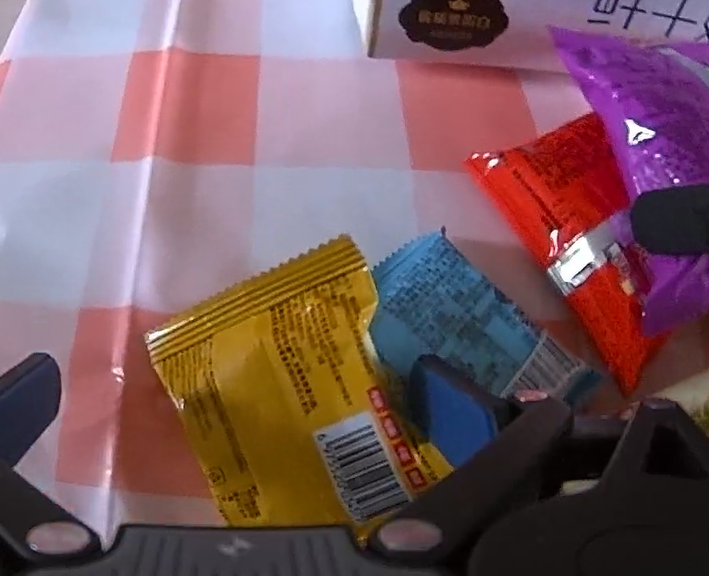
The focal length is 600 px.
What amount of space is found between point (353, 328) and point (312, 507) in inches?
1.77

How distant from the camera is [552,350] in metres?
0.17

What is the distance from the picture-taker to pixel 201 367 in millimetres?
139

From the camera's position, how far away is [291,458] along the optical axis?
137mm

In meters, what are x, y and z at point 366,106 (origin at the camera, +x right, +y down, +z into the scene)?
(0.006, -0.069, 0.221)

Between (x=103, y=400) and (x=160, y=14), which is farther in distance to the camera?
(x=160, y=14)

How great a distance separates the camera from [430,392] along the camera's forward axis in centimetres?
13.2

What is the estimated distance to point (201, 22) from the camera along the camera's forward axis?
23.0 centimetres

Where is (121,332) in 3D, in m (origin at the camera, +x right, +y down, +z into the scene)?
(-0.070, 0.015, 0.172)

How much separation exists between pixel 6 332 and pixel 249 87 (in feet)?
0.42

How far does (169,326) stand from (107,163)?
0.09 meters

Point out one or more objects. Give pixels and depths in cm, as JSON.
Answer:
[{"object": "yellow packet", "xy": [281, 389], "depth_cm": 14.1}]

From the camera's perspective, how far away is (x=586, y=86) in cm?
18.1

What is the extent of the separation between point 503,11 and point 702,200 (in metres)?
0.11

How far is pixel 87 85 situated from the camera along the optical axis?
0.689ft

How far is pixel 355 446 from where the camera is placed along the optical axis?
13.9 cm

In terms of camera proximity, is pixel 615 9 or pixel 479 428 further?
pixel 615 9

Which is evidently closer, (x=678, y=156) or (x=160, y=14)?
(x=678, y=156)
